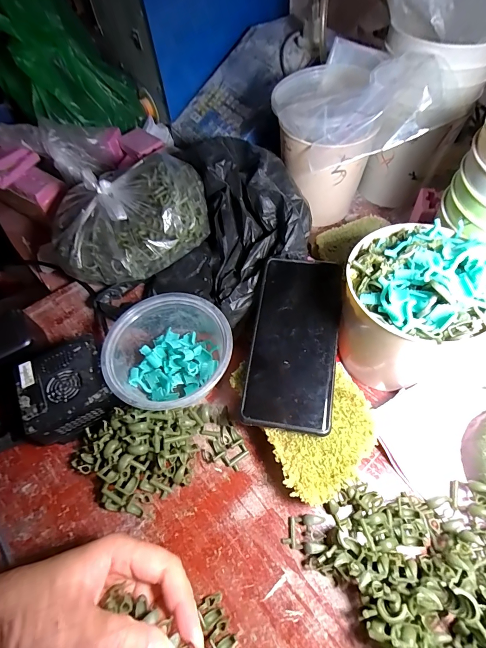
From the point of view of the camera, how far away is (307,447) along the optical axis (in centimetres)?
27.1

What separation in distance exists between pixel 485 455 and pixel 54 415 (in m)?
0.361

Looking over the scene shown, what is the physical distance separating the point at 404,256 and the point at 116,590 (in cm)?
30.8

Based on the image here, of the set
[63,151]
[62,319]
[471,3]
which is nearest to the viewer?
[471,3]

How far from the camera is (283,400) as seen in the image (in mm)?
274

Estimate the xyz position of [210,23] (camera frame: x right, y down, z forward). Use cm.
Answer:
(-5.2, -48.3, 53.8)

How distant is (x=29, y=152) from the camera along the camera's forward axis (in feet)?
1.595

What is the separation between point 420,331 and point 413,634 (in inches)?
7.61

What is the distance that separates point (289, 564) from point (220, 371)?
16.2 cm

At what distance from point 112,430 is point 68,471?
6.6cm

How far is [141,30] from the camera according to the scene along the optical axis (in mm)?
489

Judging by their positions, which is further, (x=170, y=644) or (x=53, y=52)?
(x=53, y=52)

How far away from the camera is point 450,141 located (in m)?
0.379

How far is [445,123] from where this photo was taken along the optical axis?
14.18 inches

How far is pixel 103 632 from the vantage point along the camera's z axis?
6.85 inches

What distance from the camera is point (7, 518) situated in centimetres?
28.9

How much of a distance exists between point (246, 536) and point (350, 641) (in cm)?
9.8

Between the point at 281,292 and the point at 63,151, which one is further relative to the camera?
the point at 63,151

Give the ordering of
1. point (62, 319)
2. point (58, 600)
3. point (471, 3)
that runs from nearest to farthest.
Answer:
1. point (58, 600)
2. point (471, 3)
3. point (62, 319)

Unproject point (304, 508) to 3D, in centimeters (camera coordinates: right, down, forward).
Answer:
(5.2, 15.7, 27.9)

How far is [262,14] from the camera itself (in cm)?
56.8

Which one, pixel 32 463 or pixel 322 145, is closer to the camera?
pixel 32 463

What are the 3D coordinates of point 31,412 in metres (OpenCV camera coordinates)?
(-0.181, 0.076, 0.288)
